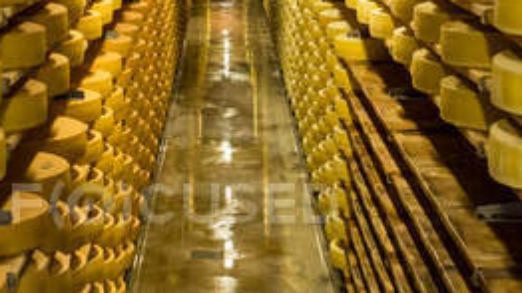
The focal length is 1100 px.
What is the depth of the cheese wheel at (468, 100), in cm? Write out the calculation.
Endpoints: (437, 89), (492, 120)
True size ≈ 22.7 cm
Size in pixels = √((492 - 437)² + (120 - 89)²) = 63 px
Distance = focal length · true size / size in pixels = 1100 · 22.7 / 63 = 396.3 cm
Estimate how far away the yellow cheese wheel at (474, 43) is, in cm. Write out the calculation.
Endpoints: (437, 46), (503, 46)
True size ≈ 23.9 cm
Size in pixels = 503 - 437 = 66 px
Distance = focal length · true size / size in pixels = 1100 · 23.9 / 66 = 398.3 cm
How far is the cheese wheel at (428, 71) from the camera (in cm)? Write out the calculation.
Endpoints: (431, 52), (417, 91)
True size ≈ 17.1 cm
Size in pixels = √((431 - 417)² + (91 - 52)²) = 41 px
Distance = focal length · true size / size in pixels = 1100 · 17.1 / 41 = 458.8 cm
